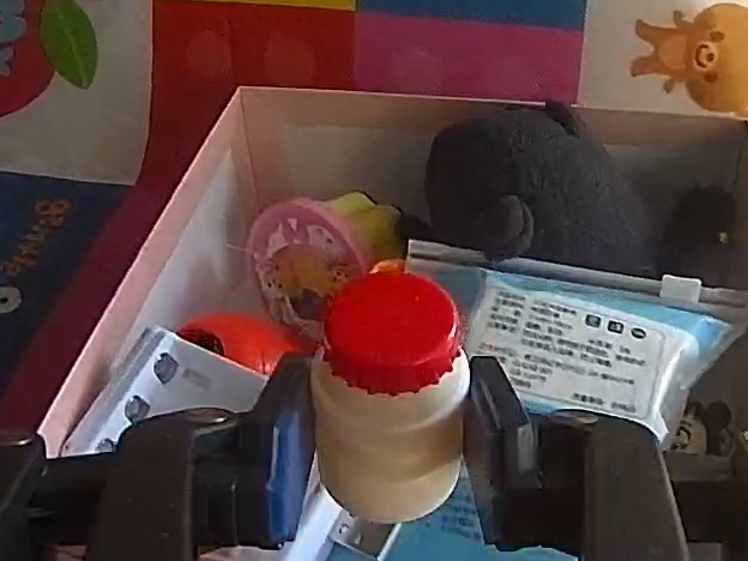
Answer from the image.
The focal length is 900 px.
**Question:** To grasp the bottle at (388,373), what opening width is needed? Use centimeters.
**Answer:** 2.1 cm

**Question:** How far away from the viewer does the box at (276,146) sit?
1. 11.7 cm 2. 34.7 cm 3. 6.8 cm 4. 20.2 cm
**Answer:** 2. 34.7 cm

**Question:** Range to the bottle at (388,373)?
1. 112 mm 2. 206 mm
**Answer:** 1. 112 mm

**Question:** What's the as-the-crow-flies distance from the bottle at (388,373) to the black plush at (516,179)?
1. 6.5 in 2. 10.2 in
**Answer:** 1. 6.5 in

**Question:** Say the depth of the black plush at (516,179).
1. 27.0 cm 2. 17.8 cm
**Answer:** 1. 27.0 cm

